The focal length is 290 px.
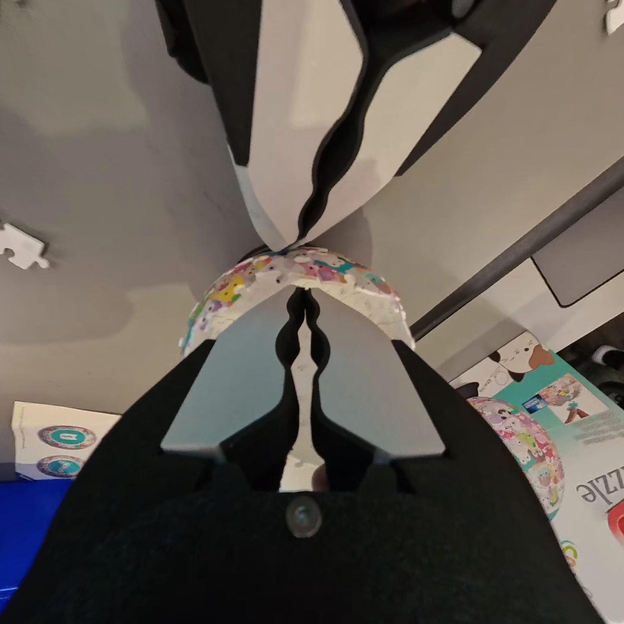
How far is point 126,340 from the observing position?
0.22m

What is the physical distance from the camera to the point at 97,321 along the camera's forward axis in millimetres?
208

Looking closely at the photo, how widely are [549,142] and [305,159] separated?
7.70 inches

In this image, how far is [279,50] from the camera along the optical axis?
0.208 feet

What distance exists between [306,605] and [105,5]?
207mm

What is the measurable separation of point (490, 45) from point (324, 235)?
0.13 m

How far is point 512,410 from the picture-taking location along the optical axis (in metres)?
0.28

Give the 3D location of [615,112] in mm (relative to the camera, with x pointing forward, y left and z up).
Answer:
(188, -189, 125)

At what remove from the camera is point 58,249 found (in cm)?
17.5

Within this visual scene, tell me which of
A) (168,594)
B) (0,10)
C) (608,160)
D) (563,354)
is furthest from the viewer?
(563,354)

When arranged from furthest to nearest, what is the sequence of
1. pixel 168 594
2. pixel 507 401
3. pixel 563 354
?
1. pixel 563 354
2. pixel 507 401
3. pixel 168 594

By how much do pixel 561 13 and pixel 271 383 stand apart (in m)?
0.23

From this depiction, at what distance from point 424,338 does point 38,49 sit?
0.31 metres

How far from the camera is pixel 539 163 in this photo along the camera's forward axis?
0.653 feet

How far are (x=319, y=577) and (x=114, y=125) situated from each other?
7.74 inches

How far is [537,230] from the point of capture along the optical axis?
23.1 centimetres

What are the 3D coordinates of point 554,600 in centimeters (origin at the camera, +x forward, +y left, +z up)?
(4.4, -3.6, -4.3)

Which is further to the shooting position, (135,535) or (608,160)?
(608,160)

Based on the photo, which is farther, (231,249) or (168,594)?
(231,249)

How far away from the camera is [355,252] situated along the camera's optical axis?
214 millimetres

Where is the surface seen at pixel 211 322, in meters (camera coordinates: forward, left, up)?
(0.126, 0.044, -0.005)

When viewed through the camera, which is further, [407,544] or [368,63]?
[368,63]

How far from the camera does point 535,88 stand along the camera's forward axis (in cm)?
17.2
